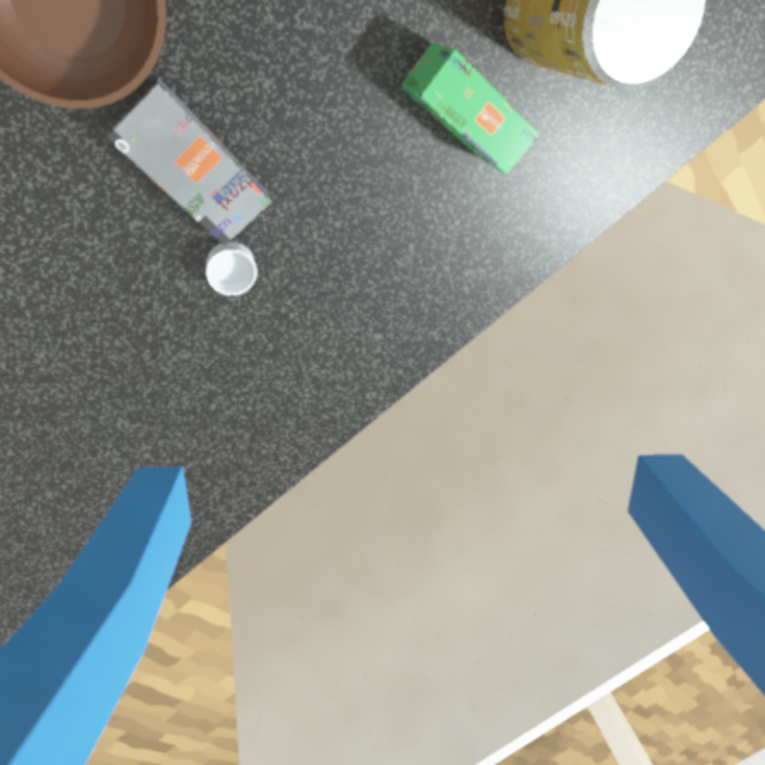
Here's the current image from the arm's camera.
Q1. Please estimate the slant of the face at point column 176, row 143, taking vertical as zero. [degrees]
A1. 90

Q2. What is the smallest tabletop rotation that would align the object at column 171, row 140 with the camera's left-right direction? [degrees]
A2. 52

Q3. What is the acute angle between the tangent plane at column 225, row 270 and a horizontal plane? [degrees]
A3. 0

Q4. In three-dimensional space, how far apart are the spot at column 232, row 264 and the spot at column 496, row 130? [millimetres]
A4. 215

